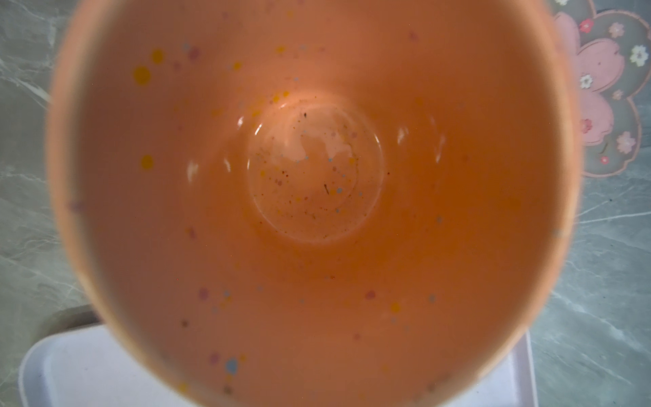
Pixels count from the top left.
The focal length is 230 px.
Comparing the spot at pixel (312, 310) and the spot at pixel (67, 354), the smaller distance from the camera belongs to the spot at pixel (312, 310).
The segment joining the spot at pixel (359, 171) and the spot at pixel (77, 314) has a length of 24.0 centimetres.
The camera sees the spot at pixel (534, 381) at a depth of 18.9 centimetres.
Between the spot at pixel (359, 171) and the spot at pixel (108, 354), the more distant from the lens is the spot at pixel (108, 354).
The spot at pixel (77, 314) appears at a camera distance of 17.9 centimetres.
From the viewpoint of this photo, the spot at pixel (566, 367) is 19.3 centimetres away.
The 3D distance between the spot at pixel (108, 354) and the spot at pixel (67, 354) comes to 3.1 centimetres.
